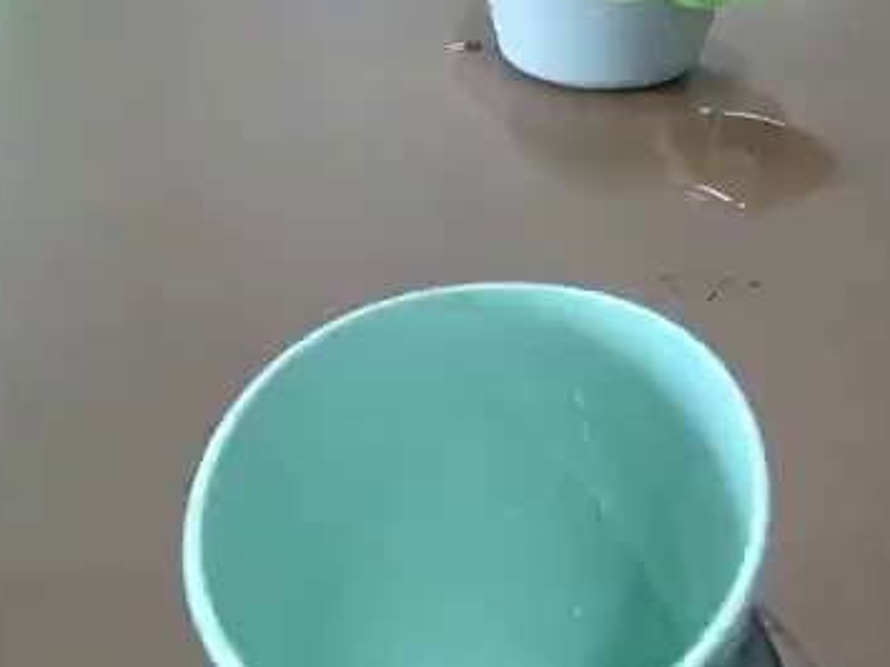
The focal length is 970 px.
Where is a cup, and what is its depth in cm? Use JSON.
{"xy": [477, 517], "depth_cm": 15.3}
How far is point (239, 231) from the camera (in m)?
0.328
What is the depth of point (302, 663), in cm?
13.8
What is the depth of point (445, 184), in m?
0.363
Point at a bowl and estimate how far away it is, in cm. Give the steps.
Position in the image: (572, 41)
Endpoints: (492, 18), (698, 59)
Apparent size = sqrt((698 - 492)**2 + (59 - 18)**2) = 210 px
Real size ~ 9.9 cm
Depth = focal length * real size / apparent size = 970 * 9.9 / 210 = 45.7 cm
